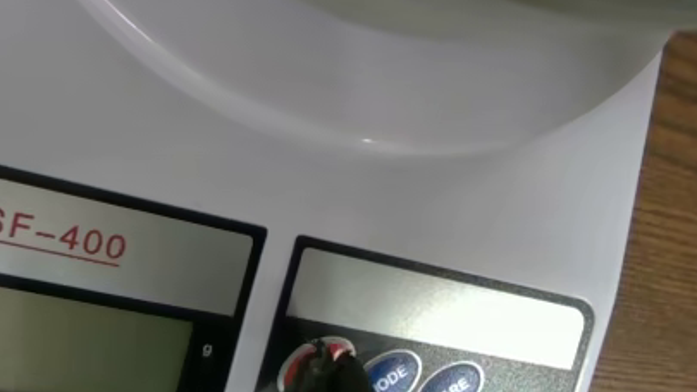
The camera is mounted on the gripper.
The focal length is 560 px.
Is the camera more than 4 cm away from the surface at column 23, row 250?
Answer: yes
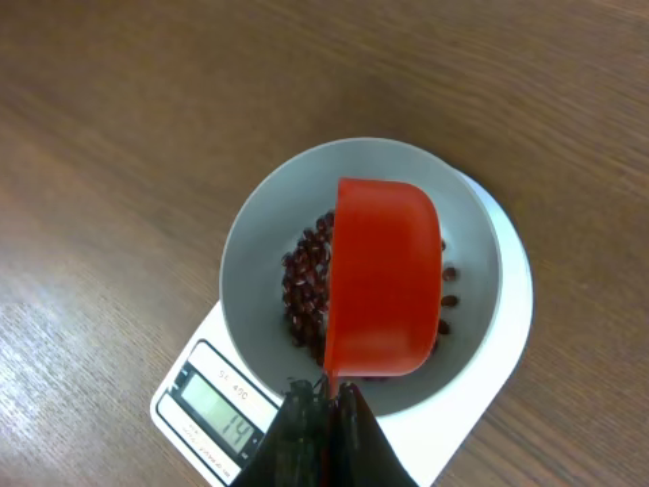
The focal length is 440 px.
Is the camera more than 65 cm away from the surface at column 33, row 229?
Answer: no
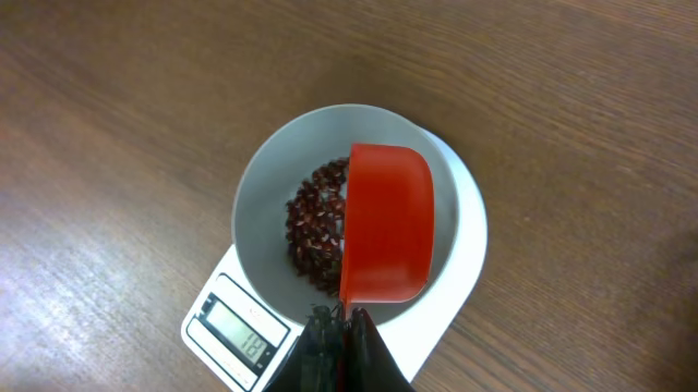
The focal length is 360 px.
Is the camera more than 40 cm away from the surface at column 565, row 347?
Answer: no
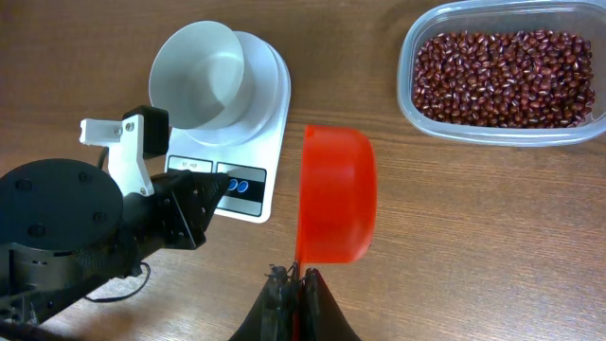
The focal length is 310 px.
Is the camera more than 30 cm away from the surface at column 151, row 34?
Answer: yes
